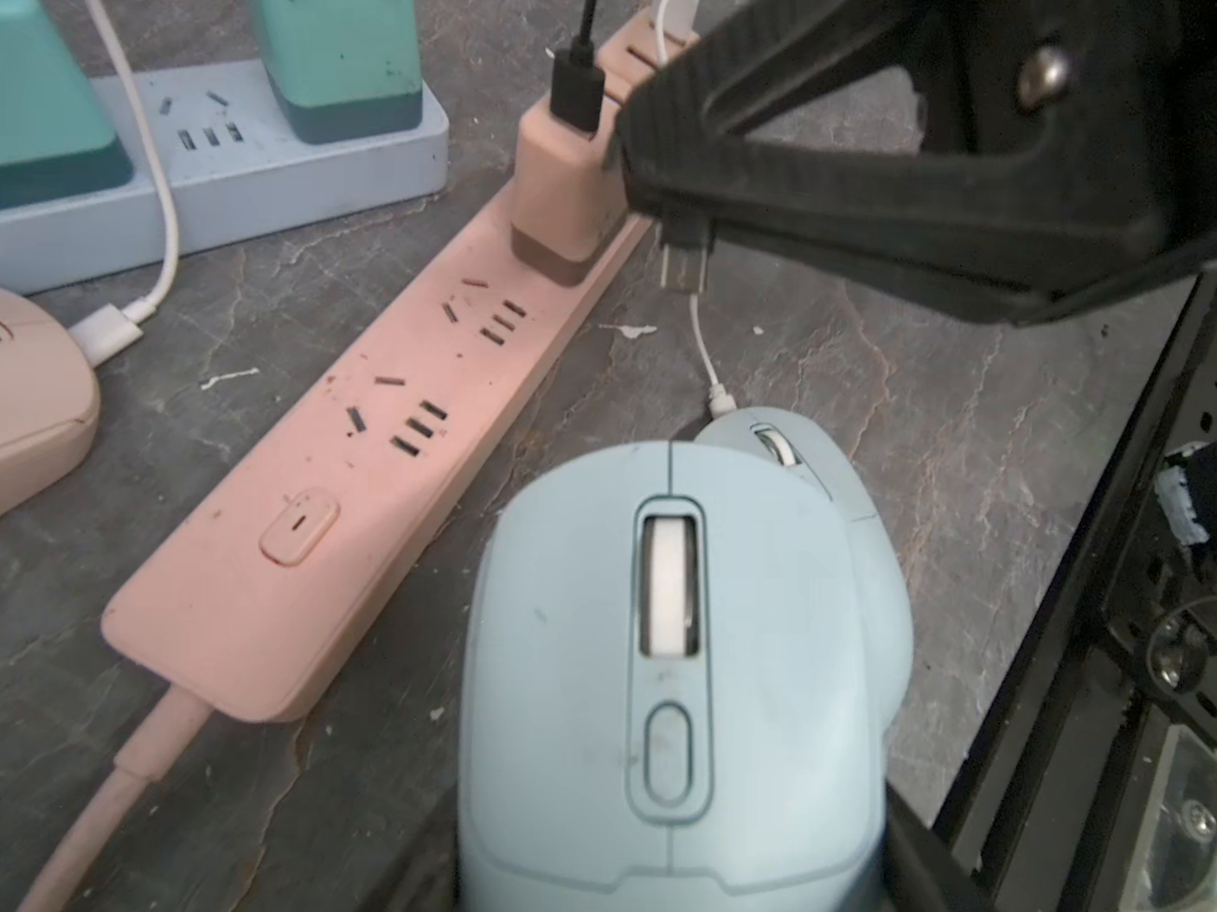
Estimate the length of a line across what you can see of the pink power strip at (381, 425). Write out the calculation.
Actual size ≈ 13.9 cm
Opposite edges: (185, 688), (511, 253)
Size in the image = sqrt((511 - 185)^2 + (688 - 253)^2) = 544 px
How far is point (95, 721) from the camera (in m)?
0.14
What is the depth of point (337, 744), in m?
0.15
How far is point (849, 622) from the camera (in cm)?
7.9
